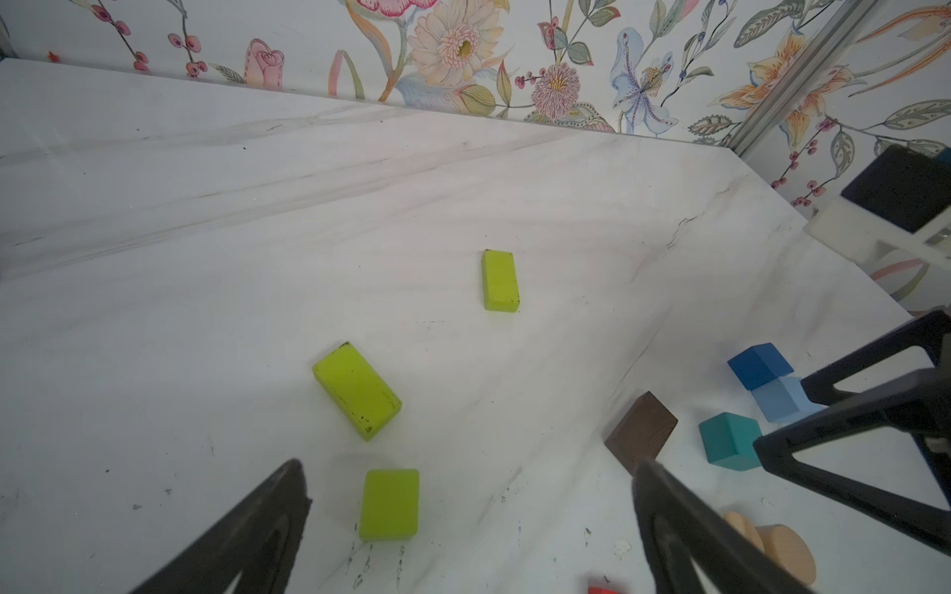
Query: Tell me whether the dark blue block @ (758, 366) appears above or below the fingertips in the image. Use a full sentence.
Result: The dark blue block @ (758, 366) appears above the fingertips in the image.
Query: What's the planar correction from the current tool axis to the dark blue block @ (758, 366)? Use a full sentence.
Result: To center the dark blue block @ (758, 366) on the tool axis, the gripper moves 27.5 centimetres right and 11.5 centimetres down.
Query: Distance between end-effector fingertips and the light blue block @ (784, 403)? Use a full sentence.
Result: The straight-line distance between the gripper tips and the light blue block @ (784, 403) is 35.0 centimetres.
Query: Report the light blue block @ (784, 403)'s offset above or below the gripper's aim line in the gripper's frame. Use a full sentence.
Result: The up/down offset of the light blue block @ (784, 403) from the tool axis, in the tool frame, is 13.2 centimetres down.
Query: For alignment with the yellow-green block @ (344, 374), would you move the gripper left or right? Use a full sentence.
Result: Relative to the gripper, the yellow-green block @ (344, 374) is on the left.
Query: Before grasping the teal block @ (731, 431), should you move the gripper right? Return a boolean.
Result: True
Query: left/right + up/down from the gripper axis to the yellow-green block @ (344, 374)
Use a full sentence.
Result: The alignment correction needed for the yellow-green block @ (344, 374) in gripper coordinates is 8.5 centimetres left and 6.6 centimetres down.
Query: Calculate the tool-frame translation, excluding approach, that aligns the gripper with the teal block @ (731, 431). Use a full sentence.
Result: To line the gripper up with the teal block @ (731, 431) in its own frame, it should move 20.5 centimetres right and 12.2 centimetres down.
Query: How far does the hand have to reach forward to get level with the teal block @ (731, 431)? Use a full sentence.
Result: Measured along the approach axis, the fingertips are short of the teal block @ (731, 431) by 12.1 centimetres.
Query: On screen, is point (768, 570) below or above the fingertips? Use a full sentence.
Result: Point (768, 570) appears below the fingertips in the image.
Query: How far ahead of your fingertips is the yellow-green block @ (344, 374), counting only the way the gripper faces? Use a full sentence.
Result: The approach-axis offset between the TCP and the yellow-green block @ (344, 374) is 12.2 centimetres.
